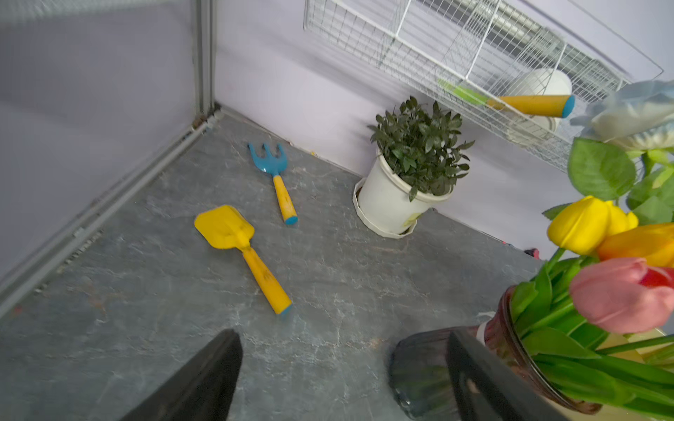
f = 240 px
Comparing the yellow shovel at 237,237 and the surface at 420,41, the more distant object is the surface at 420,41.
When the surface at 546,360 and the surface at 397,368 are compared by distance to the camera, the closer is the surface at 546,360.
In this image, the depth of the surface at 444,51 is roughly 0.441 metres.
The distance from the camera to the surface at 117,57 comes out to 0.335 metres.
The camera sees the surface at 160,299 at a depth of 0.300 metres.
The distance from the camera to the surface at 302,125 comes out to 0.578 metres.
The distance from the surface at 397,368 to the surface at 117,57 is 0.569 metres.
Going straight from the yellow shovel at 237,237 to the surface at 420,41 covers 0.455 metres.
